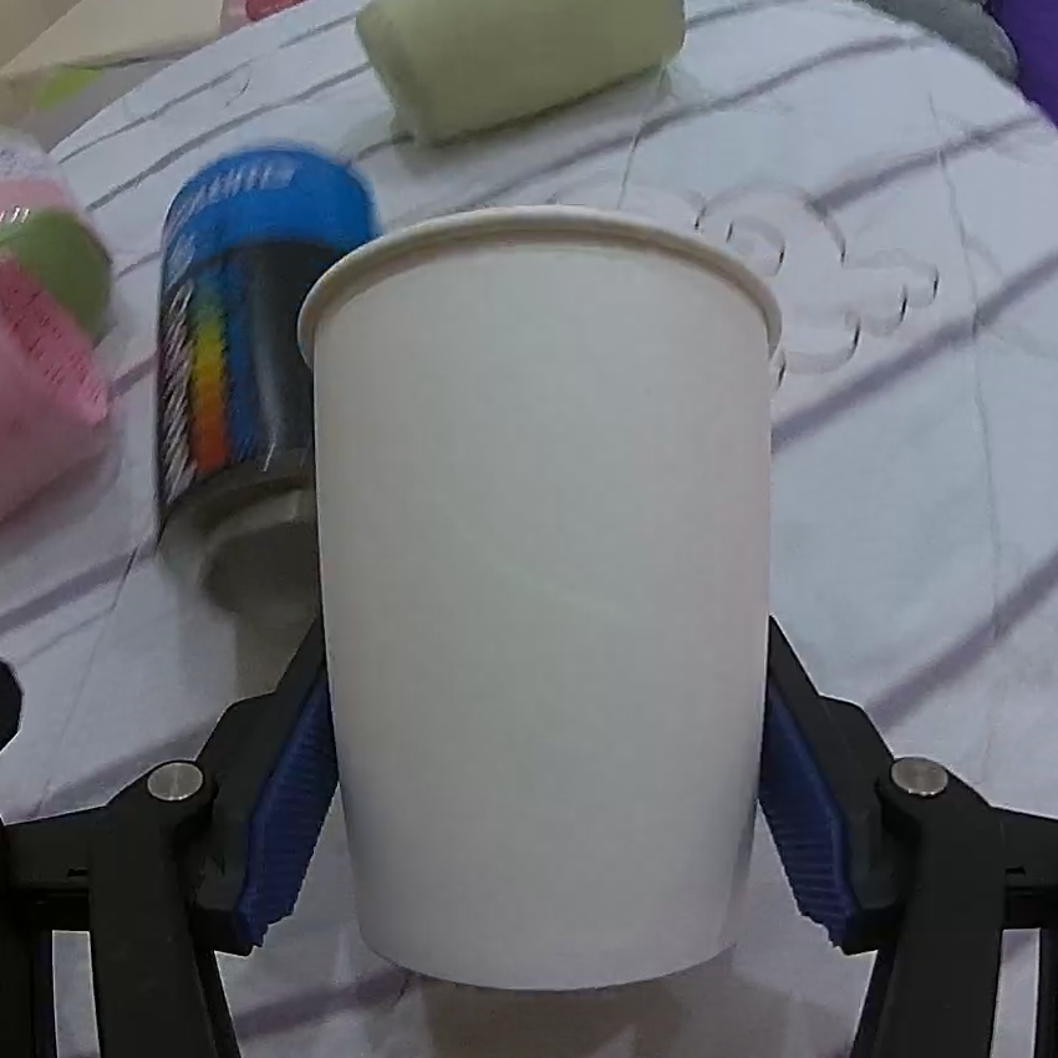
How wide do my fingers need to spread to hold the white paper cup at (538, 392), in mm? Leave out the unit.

57

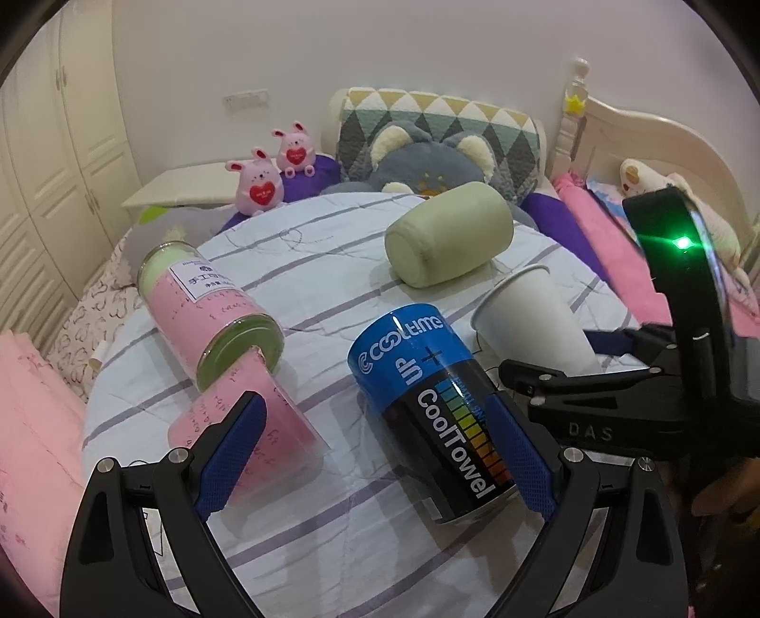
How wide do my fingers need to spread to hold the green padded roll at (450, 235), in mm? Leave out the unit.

71

